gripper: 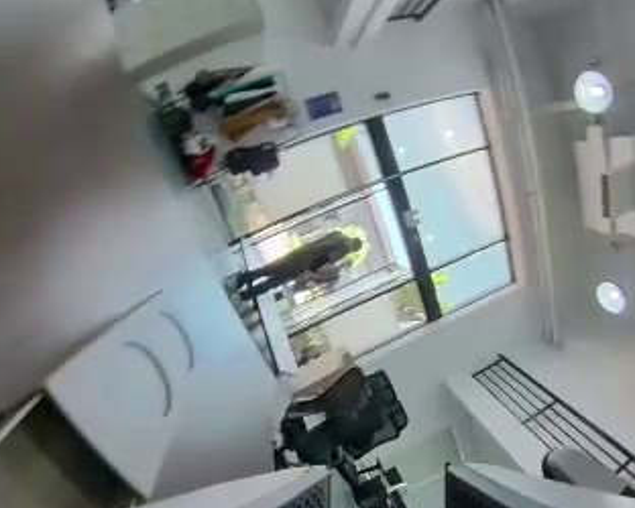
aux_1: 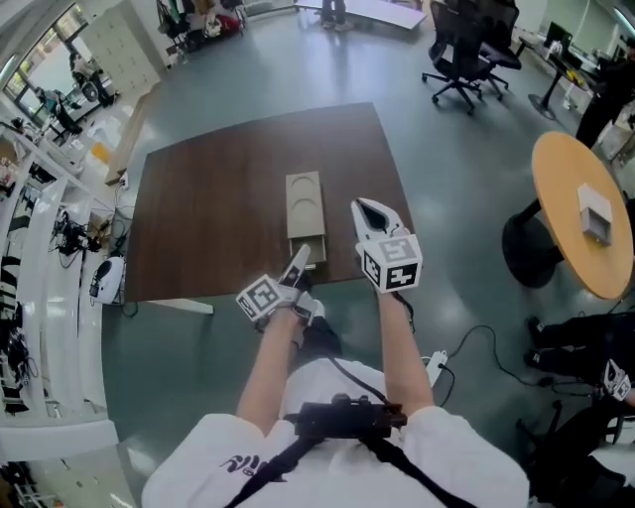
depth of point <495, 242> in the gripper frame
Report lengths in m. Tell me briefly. Roughly 5.22 m from the viewpoint.
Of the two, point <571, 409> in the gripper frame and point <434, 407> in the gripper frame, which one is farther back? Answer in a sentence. Point <434, 407> in the gripper frame lies farther out.
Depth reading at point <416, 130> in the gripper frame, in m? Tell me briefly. Estimated at 4.72 m.
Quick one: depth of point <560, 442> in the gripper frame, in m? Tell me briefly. Maybe 3.04 m.
